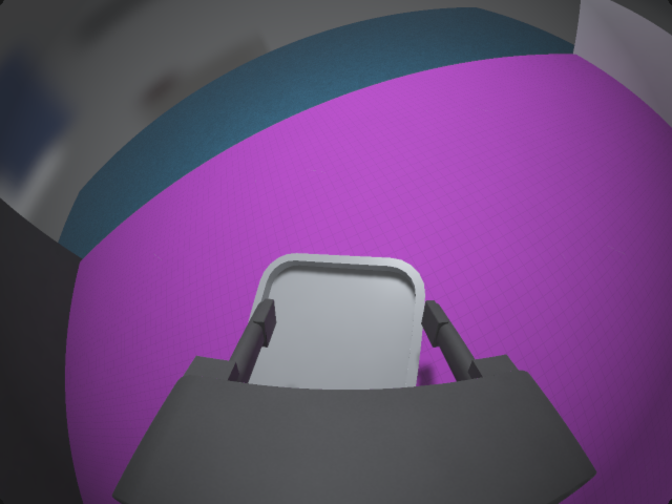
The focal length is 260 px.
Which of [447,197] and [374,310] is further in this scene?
[447,197]

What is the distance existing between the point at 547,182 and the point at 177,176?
2.352m

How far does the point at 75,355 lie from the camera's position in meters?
0.304

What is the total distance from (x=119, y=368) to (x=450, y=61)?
277.9 cm

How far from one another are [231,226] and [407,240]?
0.726 feet

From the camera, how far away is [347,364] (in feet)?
0.664

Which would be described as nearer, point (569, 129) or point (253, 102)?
point (569, 129)

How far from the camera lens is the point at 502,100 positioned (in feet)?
1.040

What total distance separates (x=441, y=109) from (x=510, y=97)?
0.148m

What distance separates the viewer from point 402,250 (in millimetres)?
242

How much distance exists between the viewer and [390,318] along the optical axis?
212mm

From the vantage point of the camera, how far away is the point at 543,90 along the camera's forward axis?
31.2 centimetres

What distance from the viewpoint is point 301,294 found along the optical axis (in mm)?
244

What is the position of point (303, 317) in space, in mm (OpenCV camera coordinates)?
(-30, 60, 233)

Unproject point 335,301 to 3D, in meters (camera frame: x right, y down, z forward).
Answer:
(0.000, 0.045, 0.232)

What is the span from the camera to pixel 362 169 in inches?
12.08

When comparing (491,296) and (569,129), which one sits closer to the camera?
(491,296)
